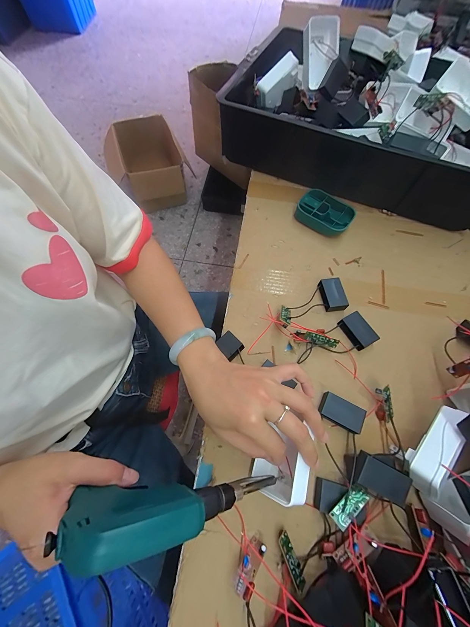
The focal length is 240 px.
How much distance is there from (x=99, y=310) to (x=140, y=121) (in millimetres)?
1753

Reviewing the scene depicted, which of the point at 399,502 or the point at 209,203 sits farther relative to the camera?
the point at 209,203

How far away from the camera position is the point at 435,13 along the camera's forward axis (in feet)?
2.614

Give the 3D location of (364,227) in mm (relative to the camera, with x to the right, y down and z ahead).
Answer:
(232, -154, 428)

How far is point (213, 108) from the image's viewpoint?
1.137m

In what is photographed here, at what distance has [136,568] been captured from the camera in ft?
1.158

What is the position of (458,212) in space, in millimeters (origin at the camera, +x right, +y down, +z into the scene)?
(351, -158, 376)

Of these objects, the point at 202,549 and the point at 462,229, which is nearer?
the point at 202,549

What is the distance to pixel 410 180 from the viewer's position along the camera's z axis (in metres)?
0.363

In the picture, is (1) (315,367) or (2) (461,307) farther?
(2) (461,307)

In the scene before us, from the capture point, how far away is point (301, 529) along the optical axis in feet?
0.822

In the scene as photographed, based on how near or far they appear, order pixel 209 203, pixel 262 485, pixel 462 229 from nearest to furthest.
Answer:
1. pixel 262 485
2. pixel 462 229
3. pixel 209 203

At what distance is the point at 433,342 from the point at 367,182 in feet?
0.870

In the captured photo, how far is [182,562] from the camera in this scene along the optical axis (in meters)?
0.237

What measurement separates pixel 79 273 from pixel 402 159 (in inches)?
17.90

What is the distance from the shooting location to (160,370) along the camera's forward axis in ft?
1.612

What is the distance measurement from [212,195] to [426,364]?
52.86 inches

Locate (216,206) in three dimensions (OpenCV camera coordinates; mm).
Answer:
(-110, -627, 1397)

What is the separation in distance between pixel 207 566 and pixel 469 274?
0.542 m

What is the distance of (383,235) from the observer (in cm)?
41.9

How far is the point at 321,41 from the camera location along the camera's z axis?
0.415 m

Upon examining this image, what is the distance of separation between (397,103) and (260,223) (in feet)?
1.041

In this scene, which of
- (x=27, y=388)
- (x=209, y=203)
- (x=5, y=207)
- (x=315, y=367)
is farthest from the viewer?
(x=209, y=203)
